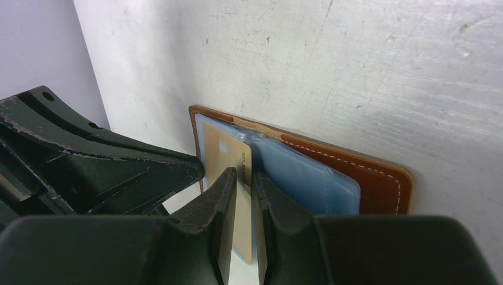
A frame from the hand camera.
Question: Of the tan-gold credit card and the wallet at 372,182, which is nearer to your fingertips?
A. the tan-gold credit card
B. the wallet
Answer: A. the tan-gold credit card

